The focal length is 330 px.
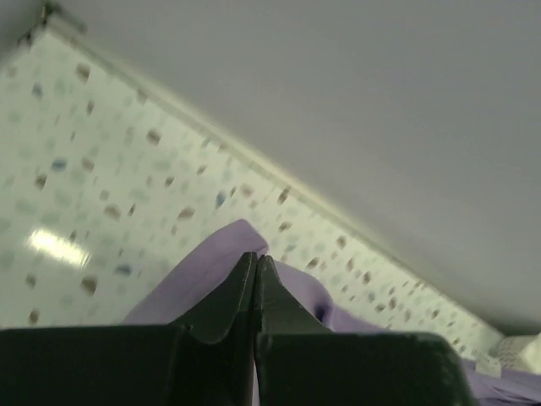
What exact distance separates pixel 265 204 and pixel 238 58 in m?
0.198

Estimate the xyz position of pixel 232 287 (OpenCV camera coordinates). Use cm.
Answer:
(-1.3, 2.5, 10.1)

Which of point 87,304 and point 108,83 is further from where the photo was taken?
point 108,83

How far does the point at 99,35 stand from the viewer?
1.410ft

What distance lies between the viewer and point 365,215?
0.557 meters

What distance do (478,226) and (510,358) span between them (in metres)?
0.351

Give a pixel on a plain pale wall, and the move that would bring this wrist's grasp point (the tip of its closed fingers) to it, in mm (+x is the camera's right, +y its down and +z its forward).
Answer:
(355, 101), offset (99, -143, 227)

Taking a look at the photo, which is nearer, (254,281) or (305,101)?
(254,281)

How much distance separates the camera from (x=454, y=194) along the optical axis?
439 millimetres

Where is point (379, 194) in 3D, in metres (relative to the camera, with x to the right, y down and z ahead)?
(0.161, -0.017, 0.511)

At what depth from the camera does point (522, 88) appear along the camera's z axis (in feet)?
0.931

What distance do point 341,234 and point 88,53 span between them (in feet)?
1.436

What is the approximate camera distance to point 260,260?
131 millimetres

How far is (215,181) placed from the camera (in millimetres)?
457

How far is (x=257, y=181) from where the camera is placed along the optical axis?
0.486 metres

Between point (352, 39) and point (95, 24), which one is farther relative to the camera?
point (95, 24)

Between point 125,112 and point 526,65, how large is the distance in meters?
0.426

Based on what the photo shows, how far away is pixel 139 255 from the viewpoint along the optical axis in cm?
39.5
